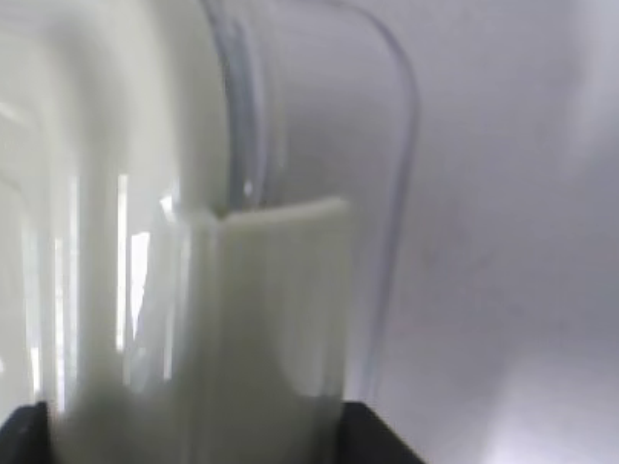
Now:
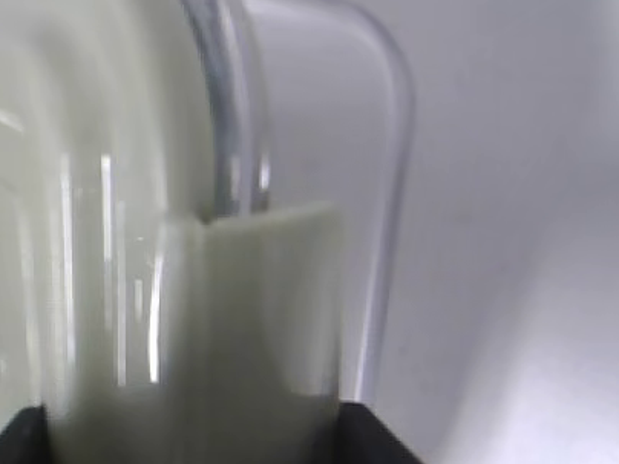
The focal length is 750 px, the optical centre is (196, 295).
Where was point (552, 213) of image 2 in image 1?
out of view
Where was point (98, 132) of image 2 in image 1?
moved
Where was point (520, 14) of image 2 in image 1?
out of view
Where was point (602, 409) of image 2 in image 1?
out of view
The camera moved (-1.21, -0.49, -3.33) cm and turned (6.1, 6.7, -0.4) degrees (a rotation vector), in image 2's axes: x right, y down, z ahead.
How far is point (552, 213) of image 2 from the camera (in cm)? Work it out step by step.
In image 1: out of view, so can't triangulate
Depth ≈ 14.2 cm
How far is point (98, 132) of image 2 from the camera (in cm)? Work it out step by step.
In image 1: it moved, so can't triangulate
Depth ≈ 9.6 cm
